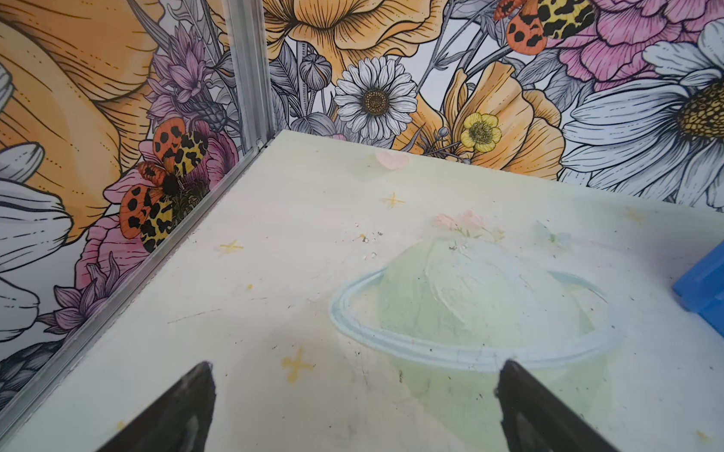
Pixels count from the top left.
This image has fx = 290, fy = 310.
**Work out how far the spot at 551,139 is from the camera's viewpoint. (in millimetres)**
425 millimetres

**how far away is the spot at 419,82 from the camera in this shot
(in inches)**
16.4 inches

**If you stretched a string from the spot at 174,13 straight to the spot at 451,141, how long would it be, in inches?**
15.2 inches

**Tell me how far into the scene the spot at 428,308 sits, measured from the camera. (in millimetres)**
264 millimetres

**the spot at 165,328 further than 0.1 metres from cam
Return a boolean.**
true

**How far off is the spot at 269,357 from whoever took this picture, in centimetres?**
22.1 centimetres

